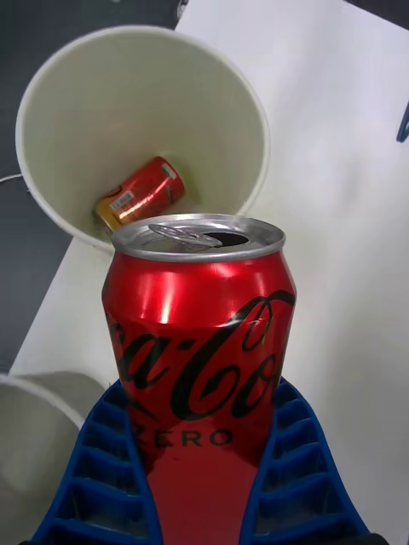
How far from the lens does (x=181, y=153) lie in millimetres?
471

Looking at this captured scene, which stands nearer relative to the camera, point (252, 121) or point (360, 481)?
point (252, 121)

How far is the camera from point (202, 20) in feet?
1.956

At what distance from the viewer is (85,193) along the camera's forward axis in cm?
42.2

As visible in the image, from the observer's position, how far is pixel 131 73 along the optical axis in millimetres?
348

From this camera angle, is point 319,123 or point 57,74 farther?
point 319,123

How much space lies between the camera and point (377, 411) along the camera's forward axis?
1.649 feet

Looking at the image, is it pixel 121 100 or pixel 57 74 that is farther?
pixel 121 100

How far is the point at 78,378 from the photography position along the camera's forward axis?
457mm

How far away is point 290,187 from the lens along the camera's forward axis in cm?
55.5

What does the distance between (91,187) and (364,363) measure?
1.554 feet

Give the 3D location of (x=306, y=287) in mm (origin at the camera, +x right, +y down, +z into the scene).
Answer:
(162, 20, 525)

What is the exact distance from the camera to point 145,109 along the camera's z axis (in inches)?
15.62

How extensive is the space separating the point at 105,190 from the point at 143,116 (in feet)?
0.396

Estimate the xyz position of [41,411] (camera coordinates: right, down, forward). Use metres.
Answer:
(-0.209, 0.178, 0.429)

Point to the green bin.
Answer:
(230,111)

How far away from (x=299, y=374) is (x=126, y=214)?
1.124 ft

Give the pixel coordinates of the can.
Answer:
[200,341]

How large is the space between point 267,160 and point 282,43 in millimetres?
461
